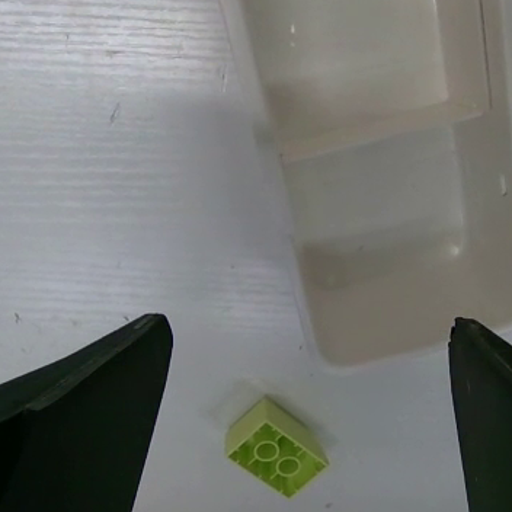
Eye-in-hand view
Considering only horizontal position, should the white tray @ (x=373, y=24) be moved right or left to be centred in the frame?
left
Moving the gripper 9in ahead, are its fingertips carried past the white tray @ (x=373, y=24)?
yes
